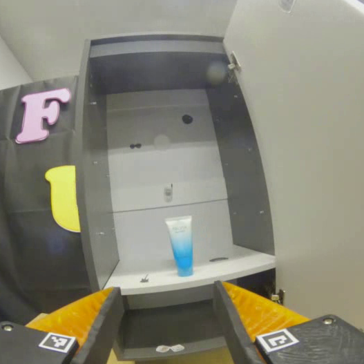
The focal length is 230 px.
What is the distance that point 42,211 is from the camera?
79.3cm

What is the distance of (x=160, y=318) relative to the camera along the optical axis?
0.53 metres

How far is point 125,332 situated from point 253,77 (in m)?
0.77

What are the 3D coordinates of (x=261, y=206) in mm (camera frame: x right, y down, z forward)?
(186, 64, 490)

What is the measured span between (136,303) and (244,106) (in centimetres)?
71.0

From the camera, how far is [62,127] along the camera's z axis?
0.91 metres

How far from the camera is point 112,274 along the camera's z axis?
450mm

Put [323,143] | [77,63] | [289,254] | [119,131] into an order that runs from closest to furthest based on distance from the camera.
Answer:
[323,143]
[289,254]
[119,131]
[77,63]

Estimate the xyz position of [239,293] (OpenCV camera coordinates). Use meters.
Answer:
(0.038, 0.080, 0.121)

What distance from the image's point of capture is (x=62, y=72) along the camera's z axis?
214.1cm

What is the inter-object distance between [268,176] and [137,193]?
1.325ft

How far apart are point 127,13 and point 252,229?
226.2 centimetres

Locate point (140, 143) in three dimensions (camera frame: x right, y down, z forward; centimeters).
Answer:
(-13.6, -14.3, 70.8)

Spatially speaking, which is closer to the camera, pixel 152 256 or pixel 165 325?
pixel 165 325

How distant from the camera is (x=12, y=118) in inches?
33.43

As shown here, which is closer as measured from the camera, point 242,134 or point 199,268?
point 199,268

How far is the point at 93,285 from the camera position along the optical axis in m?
0.33

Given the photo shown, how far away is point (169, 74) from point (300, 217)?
0.59m

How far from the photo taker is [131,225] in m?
0.65

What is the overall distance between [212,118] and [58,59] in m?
2.31

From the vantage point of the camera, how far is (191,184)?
70.2 cm

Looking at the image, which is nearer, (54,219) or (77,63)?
(54,219)

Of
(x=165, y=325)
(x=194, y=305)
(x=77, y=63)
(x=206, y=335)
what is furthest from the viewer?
(x=77, y=63)
